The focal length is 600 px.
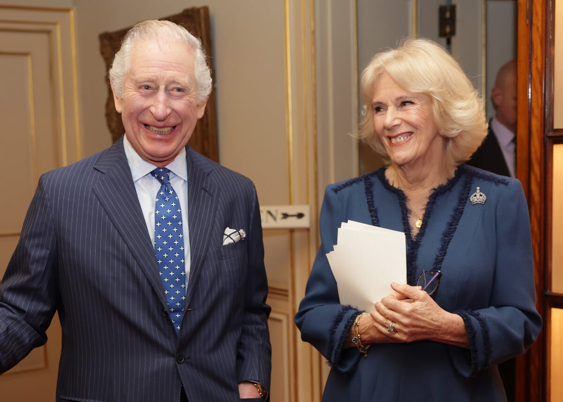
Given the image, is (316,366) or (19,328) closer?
(19,328)

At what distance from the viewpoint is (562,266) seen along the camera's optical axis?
2.17m

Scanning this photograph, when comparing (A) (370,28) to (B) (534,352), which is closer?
(B) (534,352)

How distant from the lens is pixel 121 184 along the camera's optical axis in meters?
1.67

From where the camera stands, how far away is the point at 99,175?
1.68 m

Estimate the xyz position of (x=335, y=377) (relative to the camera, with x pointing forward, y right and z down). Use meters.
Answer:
(1.89, 0.17, 0.55)

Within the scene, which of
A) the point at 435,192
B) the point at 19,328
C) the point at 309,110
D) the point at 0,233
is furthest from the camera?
the point at 0,233

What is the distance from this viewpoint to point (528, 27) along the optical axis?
217cm

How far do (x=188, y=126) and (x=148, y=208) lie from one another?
0.27m

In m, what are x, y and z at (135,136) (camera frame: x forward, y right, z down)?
(1.71, -0.41, -0.18)

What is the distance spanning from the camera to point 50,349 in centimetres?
475

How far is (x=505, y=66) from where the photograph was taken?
147 inches

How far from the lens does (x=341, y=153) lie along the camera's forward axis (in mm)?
3426

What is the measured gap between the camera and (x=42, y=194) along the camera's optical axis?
1.61 metres

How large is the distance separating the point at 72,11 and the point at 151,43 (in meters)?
3.74

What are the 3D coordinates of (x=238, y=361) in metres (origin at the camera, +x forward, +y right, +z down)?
(1.83, -0.13, 0.49)

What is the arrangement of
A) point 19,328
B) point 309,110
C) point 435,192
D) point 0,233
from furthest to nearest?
point 0,233
point 309,110
point 435,192
point 19,328

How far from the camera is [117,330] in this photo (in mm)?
1595

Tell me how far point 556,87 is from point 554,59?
0.10m

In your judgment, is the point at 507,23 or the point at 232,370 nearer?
the point at 232,370

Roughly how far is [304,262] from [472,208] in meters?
1.68

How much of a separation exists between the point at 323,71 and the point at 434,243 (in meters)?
1.78

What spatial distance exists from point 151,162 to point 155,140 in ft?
0.27
